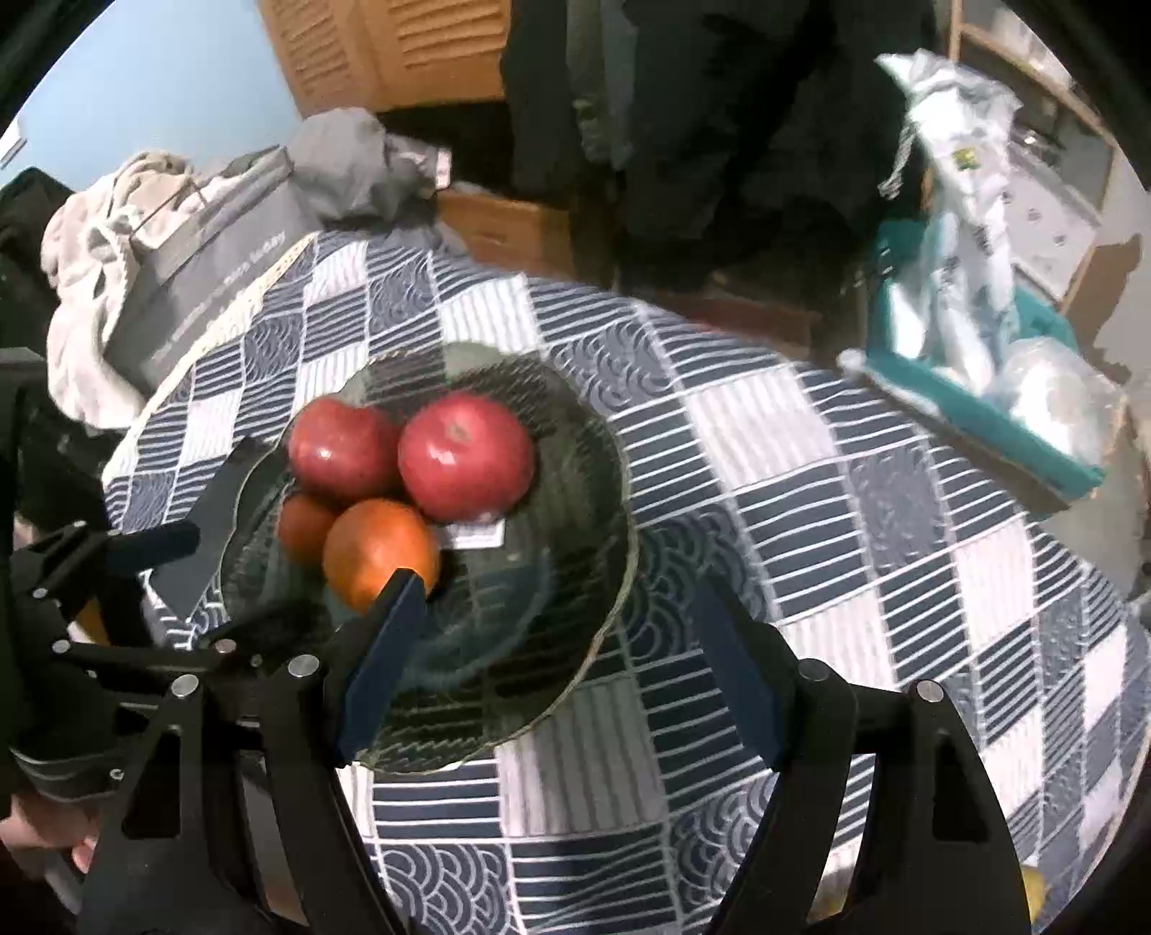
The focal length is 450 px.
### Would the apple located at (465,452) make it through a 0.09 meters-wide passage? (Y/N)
Y.

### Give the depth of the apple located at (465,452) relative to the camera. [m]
Measured from the camera, the apple located at (465,452) is 0.211 meters away.

